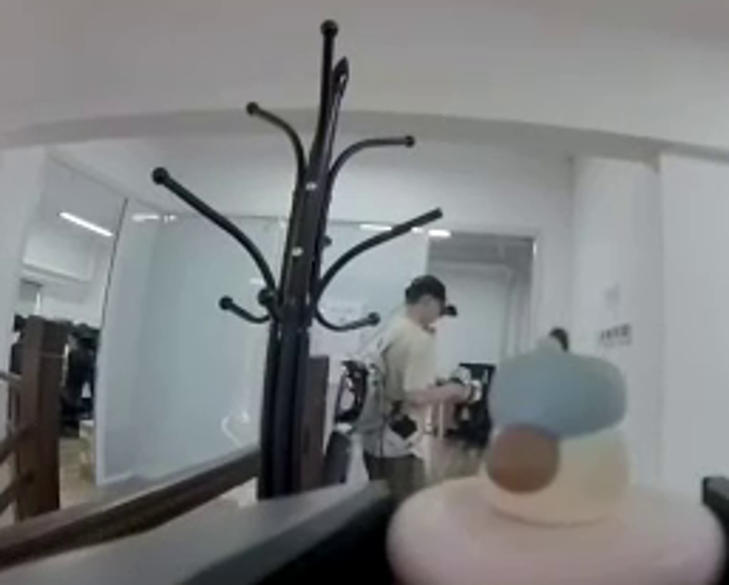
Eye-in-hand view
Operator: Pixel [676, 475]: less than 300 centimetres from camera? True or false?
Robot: true
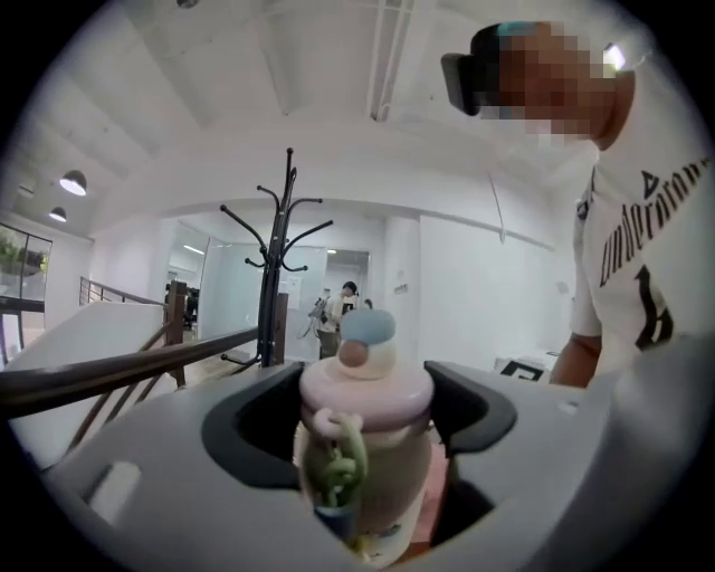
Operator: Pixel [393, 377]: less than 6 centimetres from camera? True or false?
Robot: false
